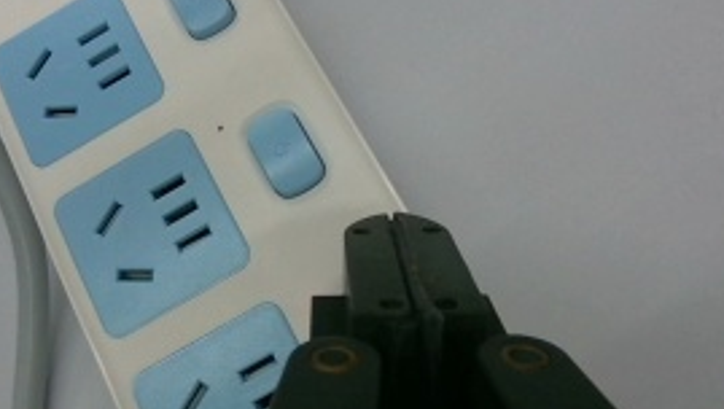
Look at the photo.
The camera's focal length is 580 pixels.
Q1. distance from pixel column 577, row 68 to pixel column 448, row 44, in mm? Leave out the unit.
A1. 33

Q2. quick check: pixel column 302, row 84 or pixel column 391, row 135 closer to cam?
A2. pixel column 302, row 84

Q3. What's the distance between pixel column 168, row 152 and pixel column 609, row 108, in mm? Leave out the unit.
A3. 106

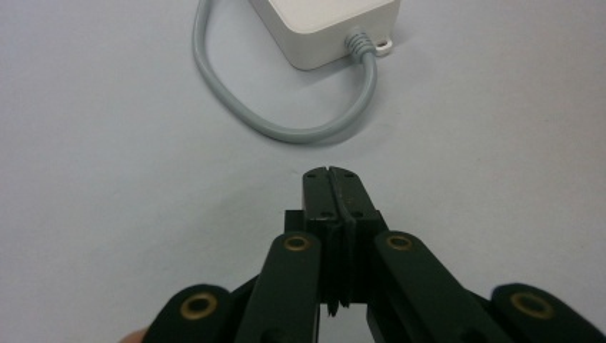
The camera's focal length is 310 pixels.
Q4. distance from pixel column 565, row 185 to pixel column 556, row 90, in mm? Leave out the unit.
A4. 59

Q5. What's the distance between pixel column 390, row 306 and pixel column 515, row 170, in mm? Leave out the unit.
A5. 129

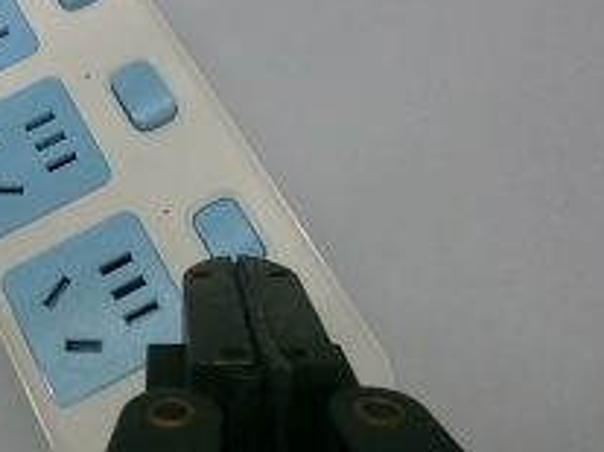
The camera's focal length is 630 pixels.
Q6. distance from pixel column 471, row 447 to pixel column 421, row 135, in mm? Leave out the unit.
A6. 86

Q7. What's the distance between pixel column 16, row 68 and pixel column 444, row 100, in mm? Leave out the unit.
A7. 121

